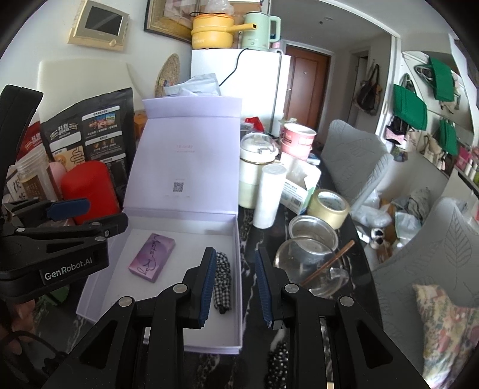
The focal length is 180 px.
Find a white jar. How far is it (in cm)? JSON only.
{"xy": [258, 150], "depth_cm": 34.2}
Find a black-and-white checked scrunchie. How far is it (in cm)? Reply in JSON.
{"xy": [223, 273], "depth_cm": 26.3}
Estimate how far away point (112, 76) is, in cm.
37.8
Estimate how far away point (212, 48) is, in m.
0.683
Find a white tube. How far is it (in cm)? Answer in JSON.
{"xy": [273, 174], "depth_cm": 31.2}
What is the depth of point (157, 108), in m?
0.353
